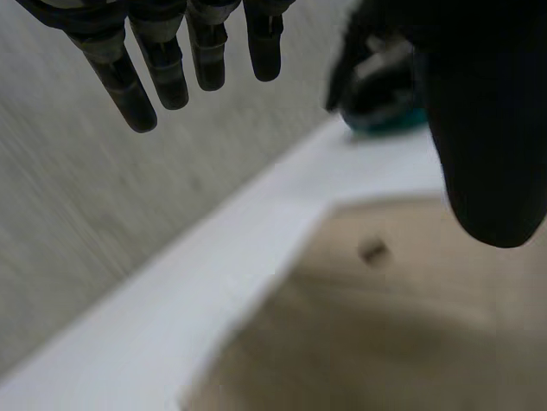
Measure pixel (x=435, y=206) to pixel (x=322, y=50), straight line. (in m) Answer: 0.702 m
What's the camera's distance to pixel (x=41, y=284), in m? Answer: 0.536 m
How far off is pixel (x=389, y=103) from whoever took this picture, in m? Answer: 0.507 m
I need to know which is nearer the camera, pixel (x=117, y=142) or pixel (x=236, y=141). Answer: pixel (x=117, y=142)
